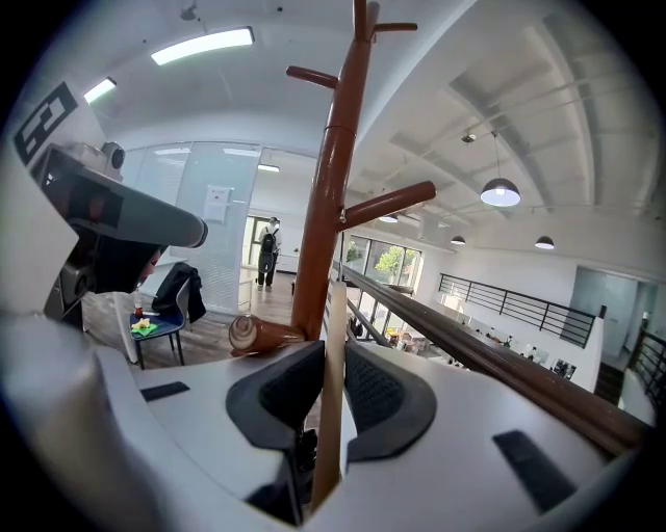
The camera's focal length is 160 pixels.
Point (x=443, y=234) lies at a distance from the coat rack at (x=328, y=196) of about 6.09 m.
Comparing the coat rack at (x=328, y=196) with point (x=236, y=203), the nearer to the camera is the coat rack at (x=328, y=196).
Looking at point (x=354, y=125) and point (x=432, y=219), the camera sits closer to point (x=354, y=125).
